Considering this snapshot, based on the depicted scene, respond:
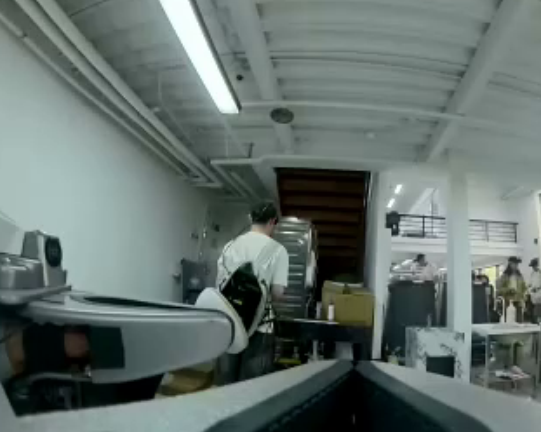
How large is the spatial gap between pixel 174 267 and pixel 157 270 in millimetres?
379

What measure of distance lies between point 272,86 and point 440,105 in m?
1.590

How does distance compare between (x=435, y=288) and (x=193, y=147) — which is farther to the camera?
(x=193, y=147)

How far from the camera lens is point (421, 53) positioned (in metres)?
1.625

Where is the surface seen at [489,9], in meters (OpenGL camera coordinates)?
(1.279, 1.413, -1.077)

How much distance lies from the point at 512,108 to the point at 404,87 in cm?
112.0

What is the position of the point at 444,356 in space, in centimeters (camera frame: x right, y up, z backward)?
(143.7, -124.1, -175.2)

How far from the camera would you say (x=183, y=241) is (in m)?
4.087

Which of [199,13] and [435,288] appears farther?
[435,288]

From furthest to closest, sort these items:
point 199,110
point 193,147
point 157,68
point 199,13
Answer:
1. point 193,147
2. point 199,110
3. point 157,68
4. point 199,13

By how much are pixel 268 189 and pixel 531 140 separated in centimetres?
378.7

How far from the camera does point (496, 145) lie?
2.299 metres

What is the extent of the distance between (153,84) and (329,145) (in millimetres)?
2026

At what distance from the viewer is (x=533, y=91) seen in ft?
4.750

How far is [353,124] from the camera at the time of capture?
2724mm

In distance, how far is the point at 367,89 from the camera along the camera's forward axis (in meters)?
2.176

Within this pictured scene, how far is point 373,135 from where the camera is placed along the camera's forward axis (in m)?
2.759

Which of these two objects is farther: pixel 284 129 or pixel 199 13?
pixel 284 129

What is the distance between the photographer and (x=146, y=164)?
3.275 m

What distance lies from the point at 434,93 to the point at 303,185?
2.175m

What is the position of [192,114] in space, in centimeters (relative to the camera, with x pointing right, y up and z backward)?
(-92.4, 114.6, -304.8)

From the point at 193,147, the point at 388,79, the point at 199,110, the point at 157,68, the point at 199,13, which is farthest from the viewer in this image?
the point at 193,147

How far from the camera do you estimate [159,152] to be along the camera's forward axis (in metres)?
3.195
